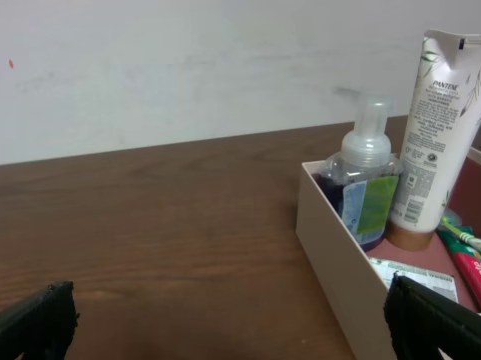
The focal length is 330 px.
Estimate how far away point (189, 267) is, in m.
0.342
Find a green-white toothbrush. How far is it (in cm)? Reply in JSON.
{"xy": [449, 223], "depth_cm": 34.7}
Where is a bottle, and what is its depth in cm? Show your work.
Position in the image: (360, 171)
Edge pixels: (325, 161), (397, 181)
Apparent span = √((397 - 325)² + (181 - 161)²) = 75 px
Physical span ≈ 6.8 cm
Distance from the camera = focal length × physical span / apparent span = 330 × 6.8 / 75 = 29.9 cm
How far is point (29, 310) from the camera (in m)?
0.075
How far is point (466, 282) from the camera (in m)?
0.304
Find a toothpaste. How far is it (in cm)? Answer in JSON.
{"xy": [472, 261], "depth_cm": 30.3}
